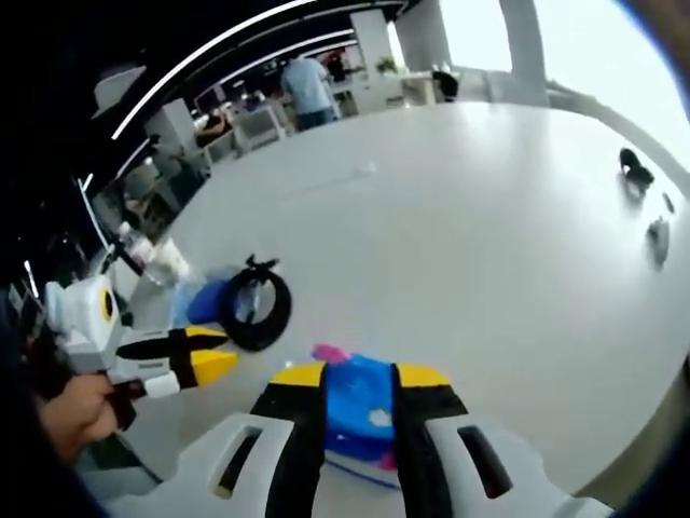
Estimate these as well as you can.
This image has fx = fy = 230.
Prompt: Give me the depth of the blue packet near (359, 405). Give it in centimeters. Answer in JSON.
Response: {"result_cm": 16.5}

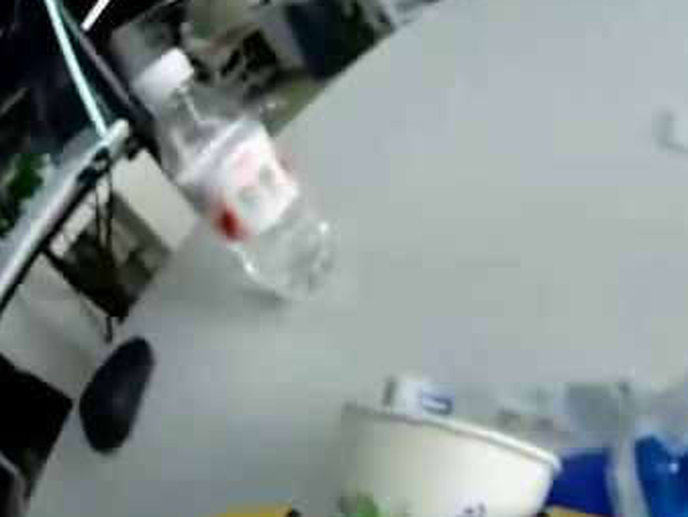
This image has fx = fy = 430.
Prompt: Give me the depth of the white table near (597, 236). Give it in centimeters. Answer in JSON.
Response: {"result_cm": 20.9}

